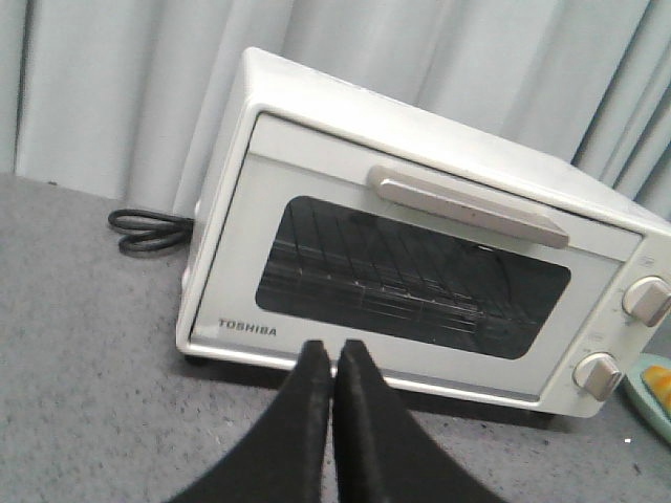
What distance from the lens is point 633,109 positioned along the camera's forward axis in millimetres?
649

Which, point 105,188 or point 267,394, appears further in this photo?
point 105,188

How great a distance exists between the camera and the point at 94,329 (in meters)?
0.39

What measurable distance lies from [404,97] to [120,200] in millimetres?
340

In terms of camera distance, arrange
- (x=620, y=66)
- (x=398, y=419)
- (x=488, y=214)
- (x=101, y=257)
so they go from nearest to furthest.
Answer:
(x=398, y=419), (x=488, y=214), (x=101, y=257), (x=620, y=66)

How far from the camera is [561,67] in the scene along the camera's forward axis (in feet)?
2.03

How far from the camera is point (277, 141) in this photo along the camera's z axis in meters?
0.30

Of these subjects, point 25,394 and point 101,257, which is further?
point 101,257

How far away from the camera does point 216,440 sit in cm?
33.6

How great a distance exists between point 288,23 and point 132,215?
25.8 cm

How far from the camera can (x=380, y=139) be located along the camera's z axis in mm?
310

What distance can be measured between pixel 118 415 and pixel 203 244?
0.395 feet

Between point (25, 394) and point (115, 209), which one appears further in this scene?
point (115, 209)

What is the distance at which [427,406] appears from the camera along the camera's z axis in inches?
17.14

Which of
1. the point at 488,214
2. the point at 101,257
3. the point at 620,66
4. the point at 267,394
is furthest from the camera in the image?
the point at 620,66

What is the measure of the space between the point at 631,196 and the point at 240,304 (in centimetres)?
61.0

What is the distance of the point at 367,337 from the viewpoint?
1.237 feet

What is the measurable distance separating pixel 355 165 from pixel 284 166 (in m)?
0.04

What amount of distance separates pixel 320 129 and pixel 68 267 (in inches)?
11.13

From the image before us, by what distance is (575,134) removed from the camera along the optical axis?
0.66 meters

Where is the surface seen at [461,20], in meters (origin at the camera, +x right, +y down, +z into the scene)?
(0.135, -0.226, 0.558)

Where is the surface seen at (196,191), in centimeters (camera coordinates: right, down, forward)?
(-15.7, -4.5, 58.3)

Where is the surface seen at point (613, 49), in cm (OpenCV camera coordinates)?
(32.6, -21.3, 61.3)
